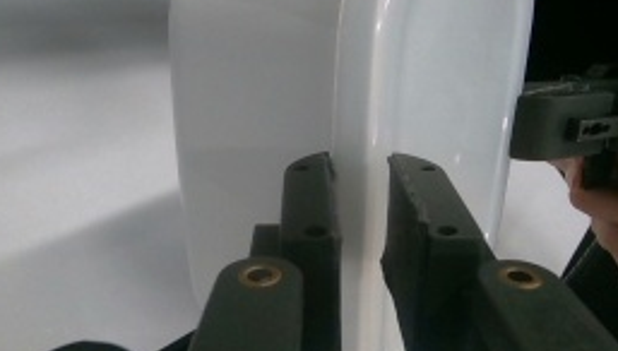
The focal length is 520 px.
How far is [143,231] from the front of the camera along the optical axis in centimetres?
20.6

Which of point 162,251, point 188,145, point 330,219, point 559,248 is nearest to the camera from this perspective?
point 330,219

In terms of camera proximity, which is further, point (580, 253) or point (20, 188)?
point (580, 253)

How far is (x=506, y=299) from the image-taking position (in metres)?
0.070

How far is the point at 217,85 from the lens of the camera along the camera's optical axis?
0.521ft

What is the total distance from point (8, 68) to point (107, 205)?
0.064m

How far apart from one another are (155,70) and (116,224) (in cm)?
8.7

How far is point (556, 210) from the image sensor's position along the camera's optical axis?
49.8 cm

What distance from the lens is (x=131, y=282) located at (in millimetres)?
192

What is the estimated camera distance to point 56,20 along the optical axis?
0.231m

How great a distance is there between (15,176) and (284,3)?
11.8 centimetres

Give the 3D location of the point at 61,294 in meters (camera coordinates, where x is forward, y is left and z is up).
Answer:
(0.174, 0.083, -0.040)

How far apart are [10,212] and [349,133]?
125 mm

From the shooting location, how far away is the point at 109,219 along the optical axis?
0.200 meters

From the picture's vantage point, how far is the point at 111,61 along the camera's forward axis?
0.240 meters

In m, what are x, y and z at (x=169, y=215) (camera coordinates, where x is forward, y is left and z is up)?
(0.218, 0.058, -0.017)

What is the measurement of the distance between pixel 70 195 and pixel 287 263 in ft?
0.469

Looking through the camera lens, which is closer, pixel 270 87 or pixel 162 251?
pixel 270 87

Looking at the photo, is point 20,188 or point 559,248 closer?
point 20,188

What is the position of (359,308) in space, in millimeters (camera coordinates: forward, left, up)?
(132, -13, -34)

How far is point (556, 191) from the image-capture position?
52.4 centimetres

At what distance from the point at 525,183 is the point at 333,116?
40.3cm

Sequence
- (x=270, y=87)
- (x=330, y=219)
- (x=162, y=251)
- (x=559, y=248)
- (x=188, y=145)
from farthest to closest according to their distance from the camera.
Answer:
(x=559, y=248)
(x=162, y=251)
(x=188, y=145)
(x=270, y=87)
(x=330, y=219)
